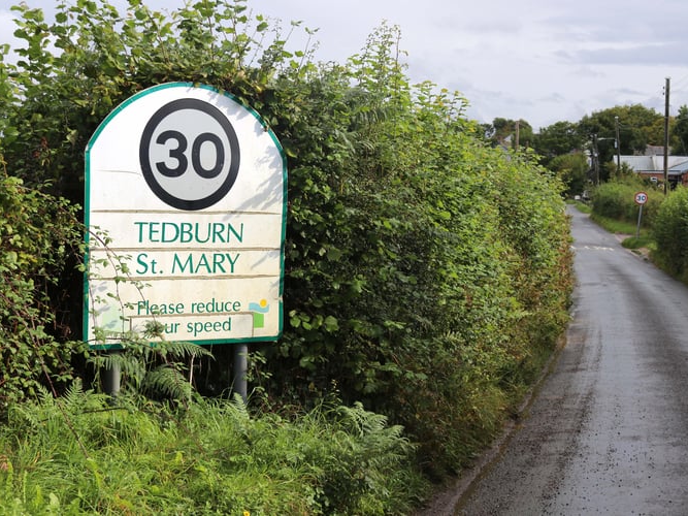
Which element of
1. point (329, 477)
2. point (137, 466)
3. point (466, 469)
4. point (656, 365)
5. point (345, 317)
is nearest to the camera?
point (137, 466)

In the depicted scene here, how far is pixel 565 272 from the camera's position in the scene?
74.8 ft

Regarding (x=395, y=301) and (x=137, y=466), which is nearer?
(x=137, y=466)

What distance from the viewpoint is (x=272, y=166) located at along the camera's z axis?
6.26 meters

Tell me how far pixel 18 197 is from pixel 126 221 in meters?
0.88

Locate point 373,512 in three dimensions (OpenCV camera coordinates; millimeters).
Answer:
(208, 1764, 5986)

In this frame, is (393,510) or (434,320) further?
(434,320)

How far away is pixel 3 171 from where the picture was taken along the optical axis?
5.47 meters

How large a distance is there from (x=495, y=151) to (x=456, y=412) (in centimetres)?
627

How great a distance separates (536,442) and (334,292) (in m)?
4.03

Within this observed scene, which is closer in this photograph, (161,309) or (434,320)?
(161,309)

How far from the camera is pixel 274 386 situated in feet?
21.9

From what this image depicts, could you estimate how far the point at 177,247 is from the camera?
590 cm

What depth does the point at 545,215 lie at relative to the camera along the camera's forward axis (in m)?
17.0

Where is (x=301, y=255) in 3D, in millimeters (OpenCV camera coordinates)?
(-331, -20, 6761)

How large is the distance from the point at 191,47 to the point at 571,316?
16931mm

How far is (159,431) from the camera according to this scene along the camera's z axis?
208 inches

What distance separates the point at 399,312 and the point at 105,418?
9.50ft

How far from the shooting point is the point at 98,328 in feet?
18.0

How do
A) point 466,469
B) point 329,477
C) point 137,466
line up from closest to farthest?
point 137,466
point 329,477
point 466,469

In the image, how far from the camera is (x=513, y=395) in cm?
1154

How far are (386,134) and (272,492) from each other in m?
3.46

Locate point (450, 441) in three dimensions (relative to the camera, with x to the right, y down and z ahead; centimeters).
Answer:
(100, 172, 808)
